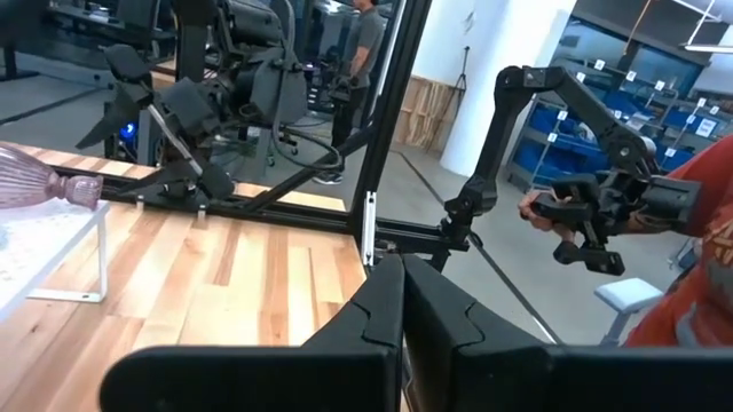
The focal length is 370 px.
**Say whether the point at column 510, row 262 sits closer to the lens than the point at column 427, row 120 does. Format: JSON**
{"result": true}

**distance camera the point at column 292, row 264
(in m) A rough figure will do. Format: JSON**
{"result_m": 0.7}

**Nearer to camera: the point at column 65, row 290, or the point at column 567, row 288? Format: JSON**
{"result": "point at column 65, row 290"}

